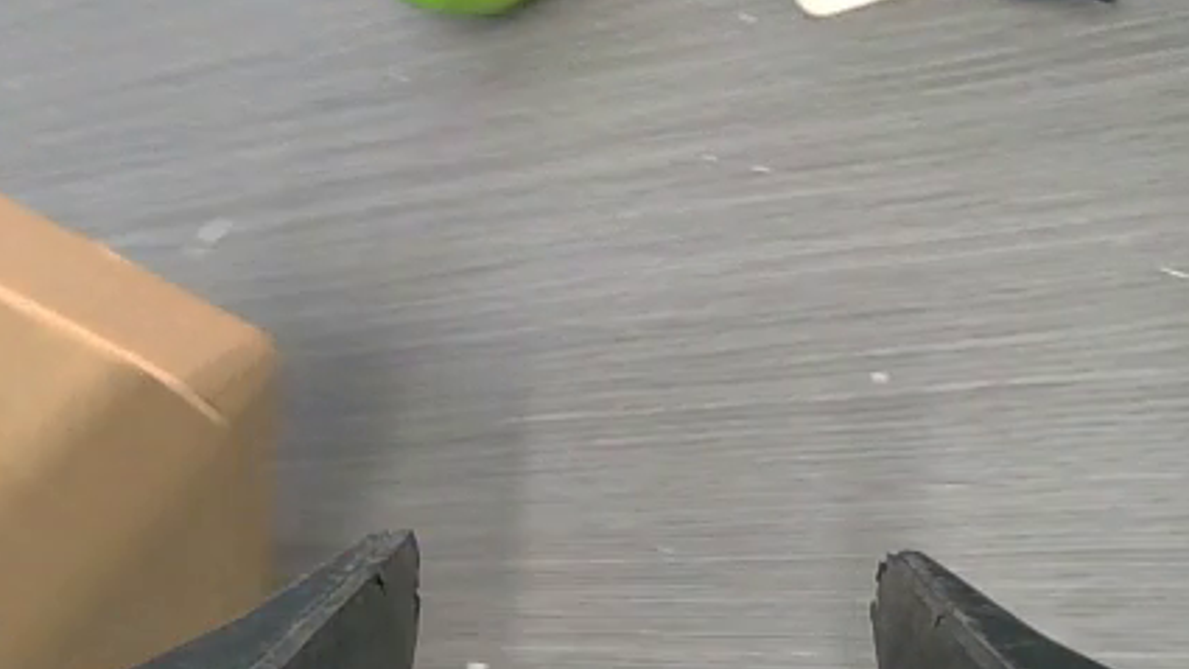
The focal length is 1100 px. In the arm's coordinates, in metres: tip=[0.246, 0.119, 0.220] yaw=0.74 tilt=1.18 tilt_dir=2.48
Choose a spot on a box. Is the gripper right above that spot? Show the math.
Box: at (138, 454)
Spot straight below the gripper: (916, 667)
Offset right in the image ≈ -0.161 m
Offset up in the image ≈ 0.045 m
Image right, in the arm's axes = (cos(yaw), sin(yaw)) = (cos(0.74), sin(0.74)) = (0.738, 0.674)
Image up, in the arm's axes = (-sin(yaw), cos(yaw)) = (-0.674, 0.738)
Move = offset right × image right + offset up × image up = -0.161 × (0.738, 0.674) + 0.045 × (-0.674, 0.738) = (-0.149, -0.075) m
Goal = tip + move = (0.246, 0.119) + (-0.149, -0.075) = (0.097, 0.044) m
Length of the move = √((-0.149)² + (-0.075)²) = 0.167 m
Lined up (within 0.02 m)? 0.167 ≥ 0.02, so no
